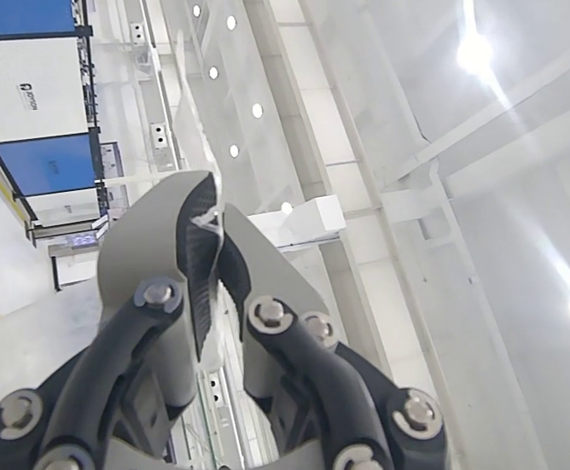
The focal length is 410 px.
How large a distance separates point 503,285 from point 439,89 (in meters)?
2.38

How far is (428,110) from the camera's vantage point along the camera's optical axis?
17.026ft

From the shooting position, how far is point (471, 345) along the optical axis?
526.8cm

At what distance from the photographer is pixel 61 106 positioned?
314.0 cm

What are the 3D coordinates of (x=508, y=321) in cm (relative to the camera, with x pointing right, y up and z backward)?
(247.2, -95.8, -499.8)

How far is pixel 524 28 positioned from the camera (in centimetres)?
430.9

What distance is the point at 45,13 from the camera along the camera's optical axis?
2.25 m

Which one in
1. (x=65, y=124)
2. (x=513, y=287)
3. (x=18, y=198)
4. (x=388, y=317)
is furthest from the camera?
(x=388, y=317)

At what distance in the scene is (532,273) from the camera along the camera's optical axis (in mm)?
4729

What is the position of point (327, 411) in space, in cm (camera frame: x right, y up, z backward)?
(0.7, -3.0, -7.3)

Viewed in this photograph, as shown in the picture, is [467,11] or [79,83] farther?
[467,11]

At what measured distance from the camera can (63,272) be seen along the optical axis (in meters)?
6.00

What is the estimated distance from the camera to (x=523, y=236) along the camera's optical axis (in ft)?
15.50

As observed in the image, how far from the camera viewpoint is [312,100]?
6053mm

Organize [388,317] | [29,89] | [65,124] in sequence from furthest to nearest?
[388,317]
[65,124]
[29,89]

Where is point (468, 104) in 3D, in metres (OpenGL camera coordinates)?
(2.063, 1.488, -4.856)

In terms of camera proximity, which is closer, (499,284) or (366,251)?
(499,284)

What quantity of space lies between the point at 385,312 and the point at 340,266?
93.6 cm

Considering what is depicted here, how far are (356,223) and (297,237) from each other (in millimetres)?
825

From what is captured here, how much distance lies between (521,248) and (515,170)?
2.774 ft

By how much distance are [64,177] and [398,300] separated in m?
4.50

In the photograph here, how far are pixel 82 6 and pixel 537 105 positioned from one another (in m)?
4.40

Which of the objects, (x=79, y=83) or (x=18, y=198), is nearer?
(x=79, y=83)
